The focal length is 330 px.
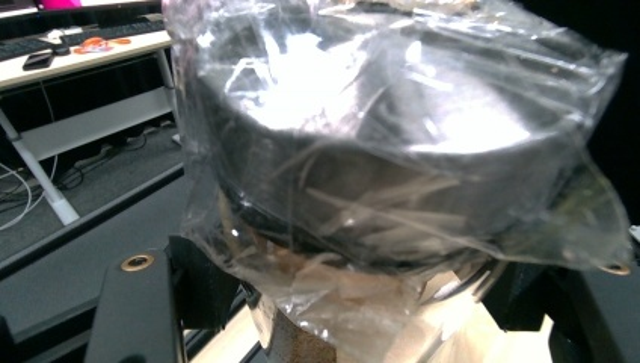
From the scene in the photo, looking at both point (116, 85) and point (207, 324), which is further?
point (116, 85)

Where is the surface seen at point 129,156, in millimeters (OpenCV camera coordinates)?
(-1174, -156, 2002)

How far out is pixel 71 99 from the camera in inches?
61.63

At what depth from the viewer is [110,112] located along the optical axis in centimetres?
168.4

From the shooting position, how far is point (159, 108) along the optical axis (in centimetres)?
186.4

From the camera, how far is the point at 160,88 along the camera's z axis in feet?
6.025

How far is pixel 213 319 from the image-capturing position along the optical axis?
77 millimetres

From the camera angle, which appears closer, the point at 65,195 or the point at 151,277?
the point at 151,277

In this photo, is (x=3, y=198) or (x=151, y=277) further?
(x=3, y=198)

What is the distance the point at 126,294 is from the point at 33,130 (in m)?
1.911

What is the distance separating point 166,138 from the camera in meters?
2.178

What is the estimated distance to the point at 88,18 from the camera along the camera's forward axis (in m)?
1.445

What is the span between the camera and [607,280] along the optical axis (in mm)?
63

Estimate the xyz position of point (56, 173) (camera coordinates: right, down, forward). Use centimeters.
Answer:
(-141.6, -4.7, 174.5)

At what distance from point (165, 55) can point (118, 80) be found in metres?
0.305

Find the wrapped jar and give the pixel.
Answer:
[393,152]

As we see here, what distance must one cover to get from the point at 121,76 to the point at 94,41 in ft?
1.382

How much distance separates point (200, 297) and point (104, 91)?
197.9 centimetres
